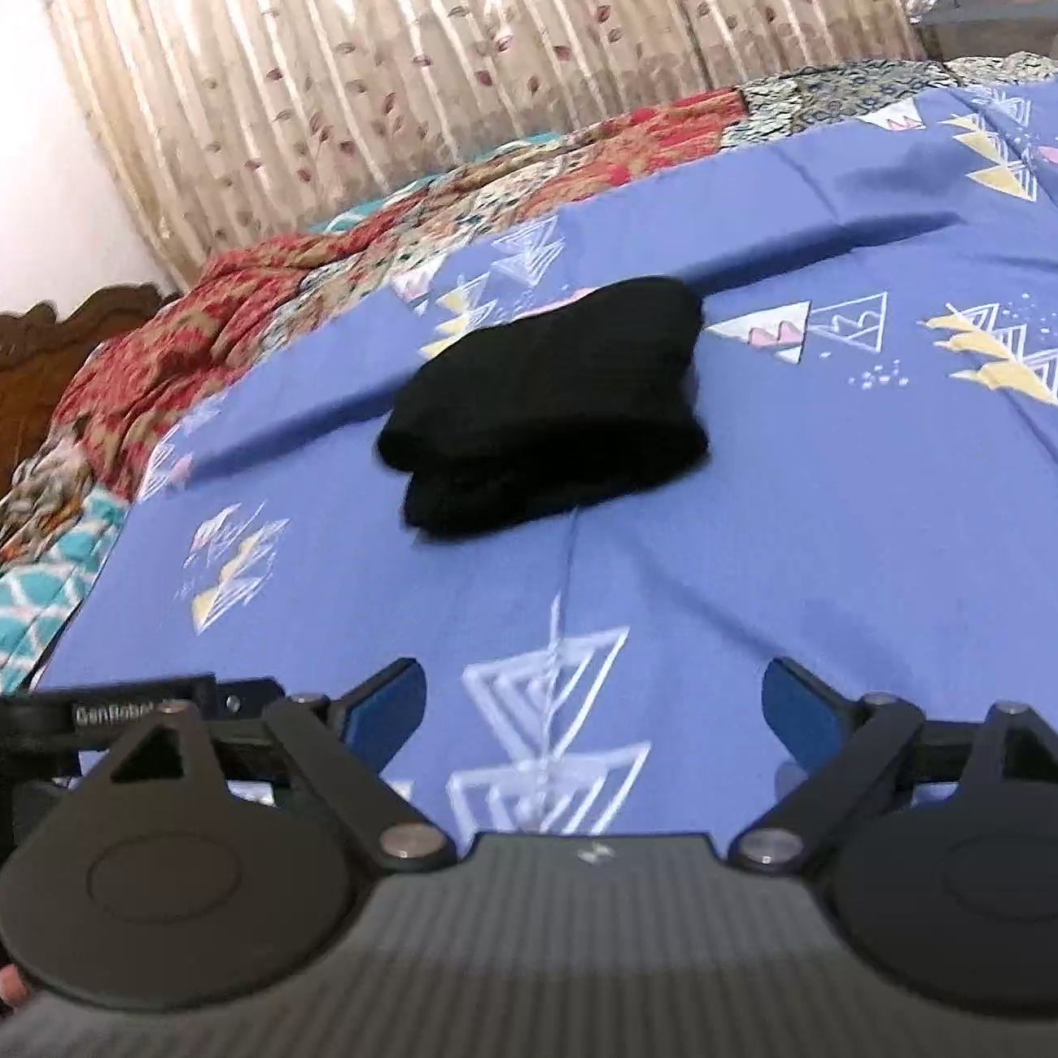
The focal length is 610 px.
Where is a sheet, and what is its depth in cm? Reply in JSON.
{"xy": [890, 504], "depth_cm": 25.0}
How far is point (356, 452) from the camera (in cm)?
55.4
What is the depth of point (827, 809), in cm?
6.2
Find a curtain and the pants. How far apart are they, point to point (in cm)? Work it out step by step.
Curtain: pixel (360, 106), depth: about 103.2 cm
Pants: pixel (546, 407), depth: about 32.9 cm
Gap in the image plane: about 98.0 cm
Depth gap = 103.2 - 32.9 = 70.3 cm
Straight-line distance = sqrt(gap in the image plane^2 + depth gap^2) = sqrt(98.0^2 + 70.3^2) = 120.6 cm
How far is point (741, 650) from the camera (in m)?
0.23
